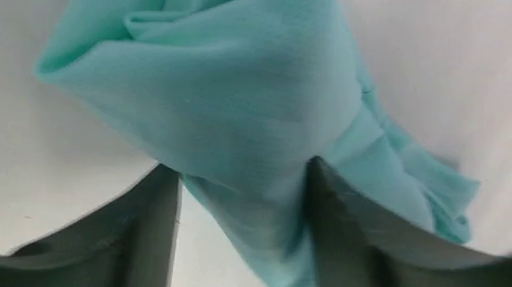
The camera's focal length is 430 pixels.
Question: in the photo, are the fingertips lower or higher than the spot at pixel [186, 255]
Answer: Higher.

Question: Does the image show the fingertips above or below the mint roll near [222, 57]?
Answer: Below.

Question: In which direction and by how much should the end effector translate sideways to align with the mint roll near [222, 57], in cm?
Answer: 0.4 centimetres left.

